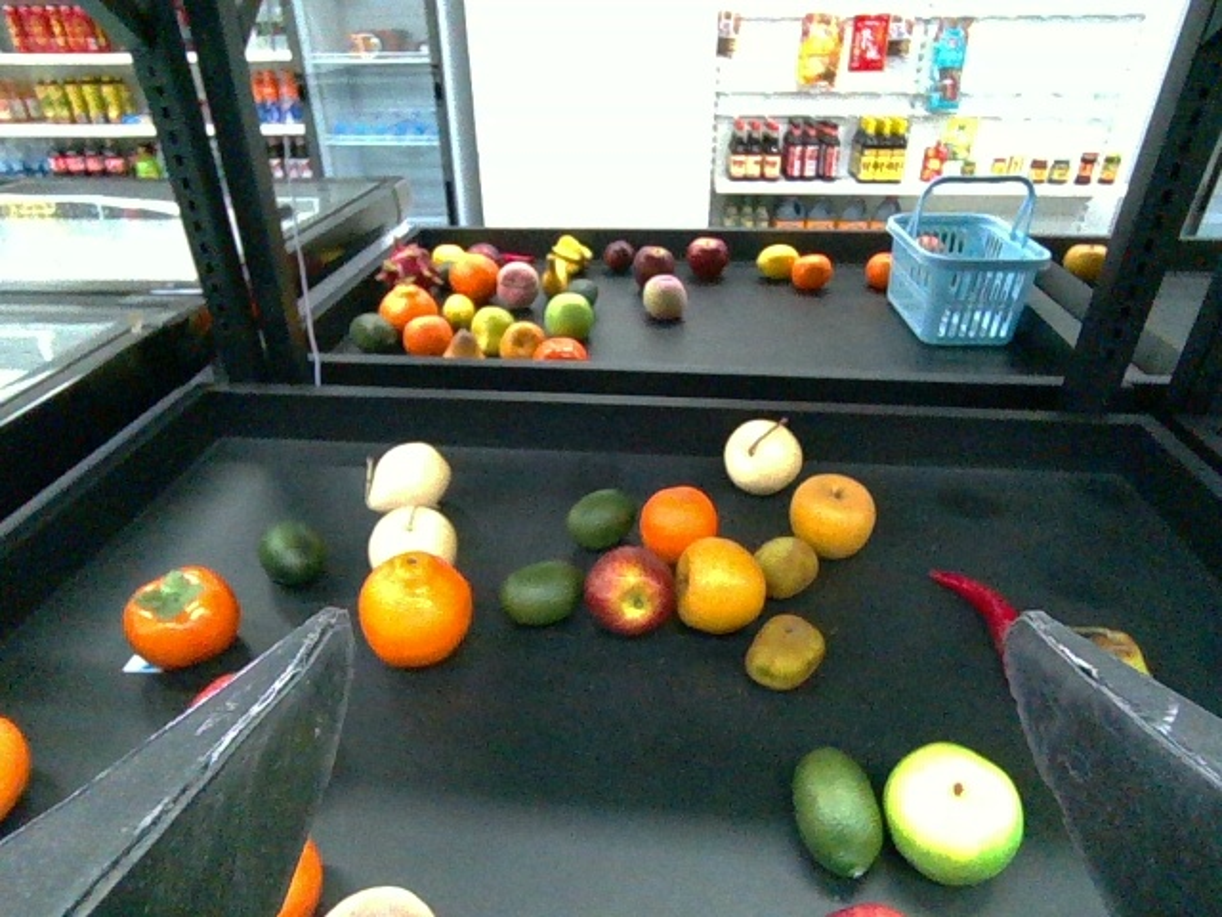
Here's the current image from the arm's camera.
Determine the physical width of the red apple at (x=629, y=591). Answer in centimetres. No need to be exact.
My estimate is 8 centimetres.
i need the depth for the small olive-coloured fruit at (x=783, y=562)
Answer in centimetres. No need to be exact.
It's roughly 73 centimetres from the lens.
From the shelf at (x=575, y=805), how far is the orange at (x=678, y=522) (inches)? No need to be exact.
Roughly 11 inches.
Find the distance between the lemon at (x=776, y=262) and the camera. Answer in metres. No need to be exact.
1.62 metres, roughly.
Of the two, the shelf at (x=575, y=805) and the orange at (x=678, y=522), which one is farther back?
The orange lies farther out.
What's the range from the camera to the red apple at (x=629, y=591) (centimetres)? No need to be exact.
That's 66 centimetres.
